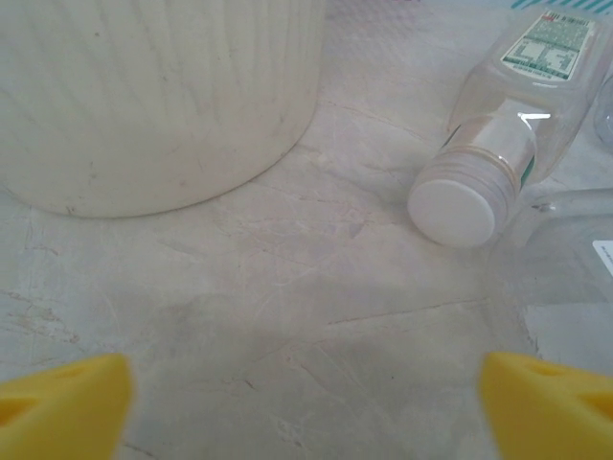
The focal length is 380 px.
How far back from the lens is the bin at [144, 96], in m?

Close to 0.122 meters.

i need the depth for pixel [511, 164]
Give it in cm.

That's 15.7 centimeters.

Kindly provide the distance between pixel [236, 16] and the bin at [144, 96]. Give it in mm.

I get 39 millimeters.

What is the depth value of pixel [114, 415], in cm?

Maybe 8.6 centimeters.

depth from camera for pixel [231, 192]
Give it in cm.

The camera is 20.4 centimeters from pixel [231, 192].

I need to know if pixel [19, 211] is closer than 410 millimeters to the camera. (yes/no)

Yes

